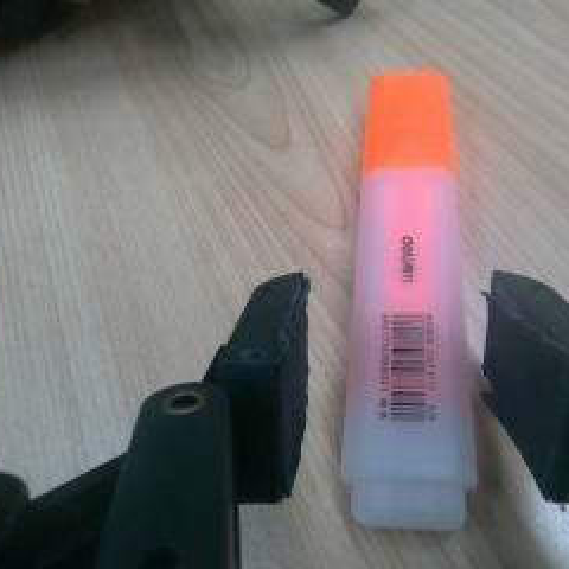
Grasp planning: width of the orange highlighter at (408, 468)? 1 inch
